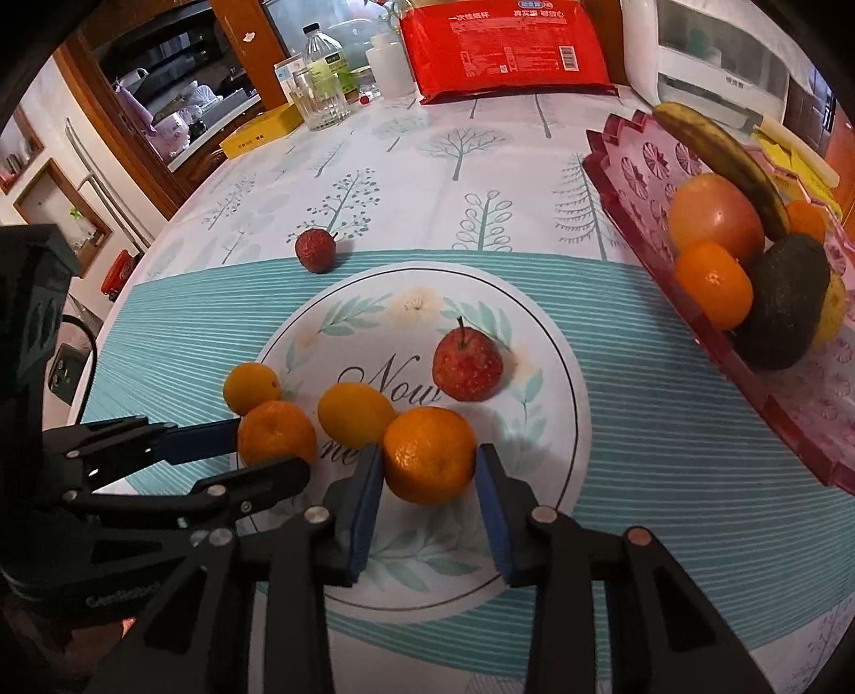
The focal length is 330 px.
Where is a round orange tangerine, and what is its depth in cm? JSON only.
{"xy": [428, 453], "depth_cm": 11.2}
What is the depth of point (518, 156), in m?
0.242
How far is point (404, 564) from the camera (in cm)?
12.6
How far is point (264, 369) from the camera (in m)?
0.165
